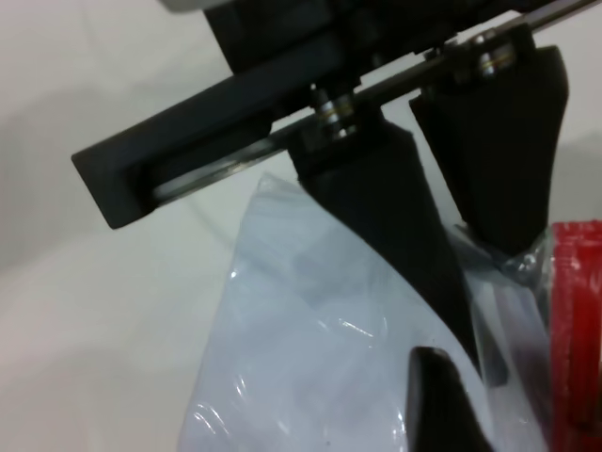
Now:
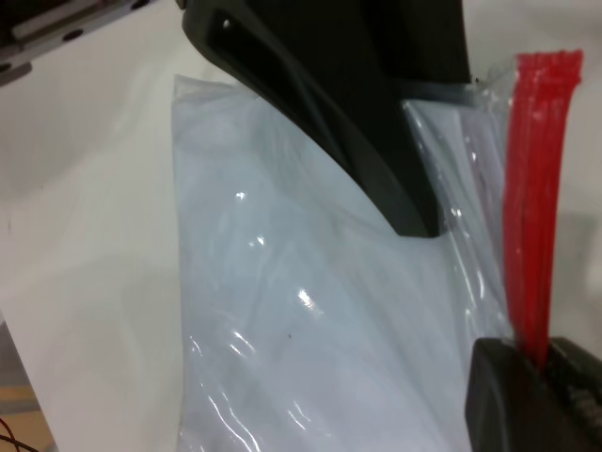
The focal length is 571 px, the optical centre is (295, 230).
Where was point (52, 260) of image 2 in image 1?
[19, 359]
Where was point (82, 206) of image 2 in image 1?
[62, 303]
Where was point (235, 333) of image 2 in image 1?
out of view
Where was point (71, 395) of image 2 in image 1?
out of view
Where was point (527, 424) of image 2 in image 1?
on the gripper
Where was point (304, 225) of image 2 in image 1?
[311, 354]
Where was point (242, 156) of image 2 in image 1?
[248, 272]
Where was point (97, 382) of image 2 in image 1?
out of view
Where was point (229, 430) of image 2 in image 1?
out of view
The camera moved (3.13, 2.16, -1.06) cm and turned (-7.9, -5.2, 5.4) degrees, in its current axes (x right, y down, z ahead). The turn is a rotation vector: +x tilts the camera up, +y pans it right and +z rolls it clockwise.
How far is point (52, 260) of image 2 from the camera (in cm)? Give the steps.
In image 1: (19, 359)
Lens distortion: small
Without the rotation = (19, 359) rotated by (7.9, 5.2, -5.4) degrees = (95, 296)
Parallax in x = 95 - 52 = 43 px
Pixels from centre = 95 - 295 = -200 px
Depth = (focal length * move right - pixels from centre * move ahead) / parallax = (571 * 3.13 - (-200) * (-1.06)) / 43 = (1787.23 - 212) / 43 = 1575.23 / 43 = 36.6 cm
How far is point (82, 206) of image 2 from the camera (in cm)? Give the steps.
In image 1: (62, 303)
Lens distortion: small
Without the rotation = (62, 303) rotated by (7.9, 5.2, -5.4) degrees = (126, 241)
Parallax in x = 126 - 82 = 44 px
Pixels from centre = 126 - 295 = -169 px
Depth = (focal length * move right - pixels from centre * move ahead) / parallax = (571 * 3.13 - (-169) * (-1.06)) / 44 = (1787.23 - 179.14) / 44 = 1608.09 / 44 = 36.5 cm
